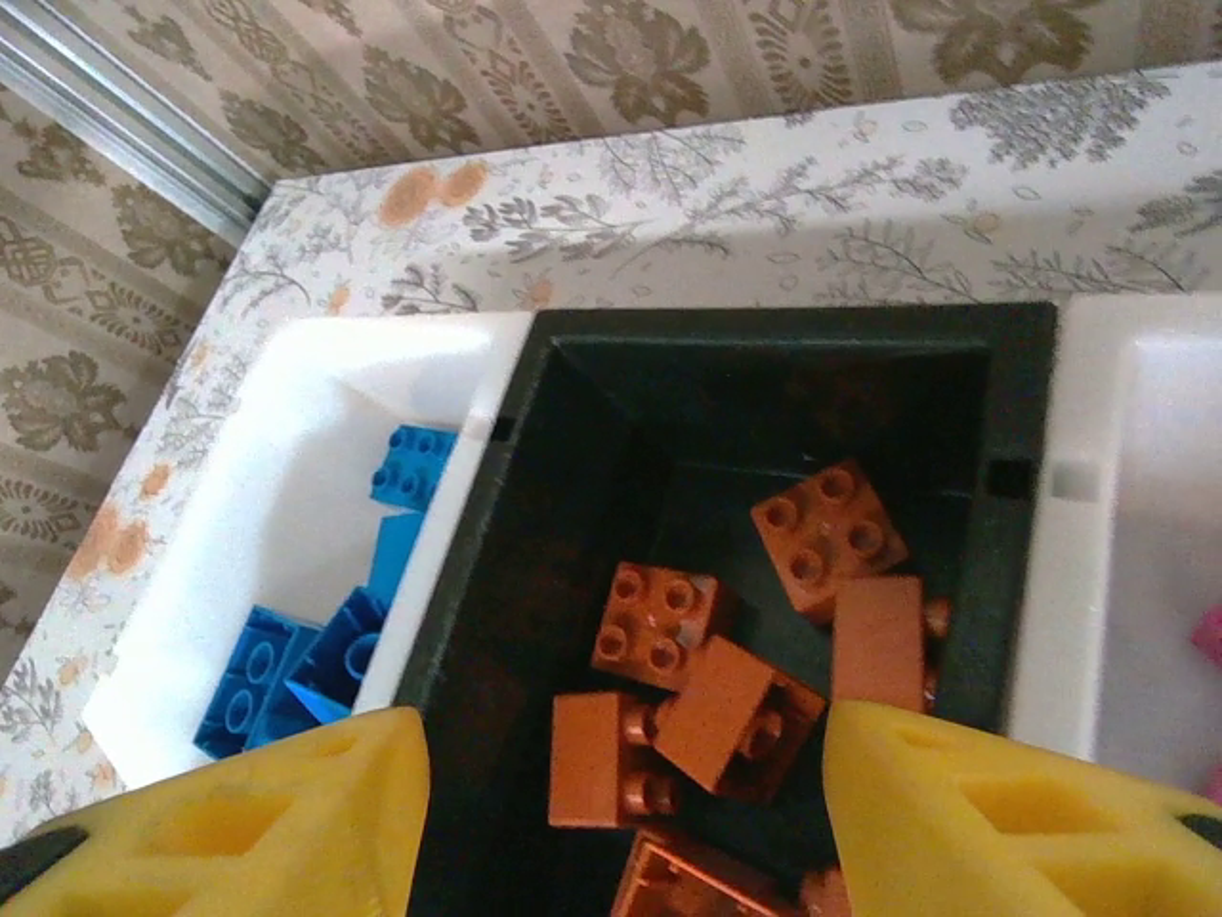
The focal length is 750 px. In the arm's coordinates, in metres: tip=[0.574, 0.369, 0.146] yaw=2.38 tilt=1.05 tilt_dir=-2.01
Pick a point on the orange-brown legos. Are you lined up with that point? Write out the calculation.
Orange-brown legos: at (736, 707)
Where the gripper would land if lowered straight down: (853, 810)
Error right in the image ≈ -0.016 m
Error up in the image ≈ 0.021 m
Image right, in the arm's axes = (cos(yaw), sin(yaw)) = (cos(2.38), sin(2.38)) = (-0.724, 0.690)
Image up, in the arm's axes = (-sin(yaw), cos(yaw)) = (-0.690, -0.724)
Move = error right × image right + error up × image up = -0.016 × (-0.724, 0.690) + 0.021 × (-0.690, -0.724) = (-0.003, -0.026) m
Target = tip + move = (0.574, 0.369) + (-0.003, -0.026) = (0.571, 0.343) m
Distance to move = √((-0.003)² + (-0.026)²) = 0.026 m
Lined up (within 0.02 m)? 0.026 ≥ 0.02, so no
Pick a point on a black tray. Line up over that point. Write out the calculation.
Black tray: at (764, 325)
Where the gripper would land if lowered straight down: (853, 810)
Error right in the image ≈ 0.015 m (as if seen from straight overhead; perspective puts the point's pixel left of the landing spot)
Error up in the image ≈ 0.089 m
Image right, in the arm's axes = (cos(yaw), sin(yaw)) = (cos(2.38), sin(2.38)) = (-0.724, 0.690)
Image up, in the arm's axes = (-sin(yaw), cos(yaw)) = (-0.690, -0.724)
Move = error right × image right + error up × image up = 0.015 × (-0.724, 0.690) + 0.089 × (-0.690, -0.724) = (-0.072, -0.054) m
Target = tip + move = (0.574, 0.369) + (-0.072, -0.054) = (0.502, 0.315) m
Distance to move = √((-0.072)² + (-0.054)²) = 0.090 m
Lined up before moving (within 0.02 m)? 0.090 ≥ 0.02, so no
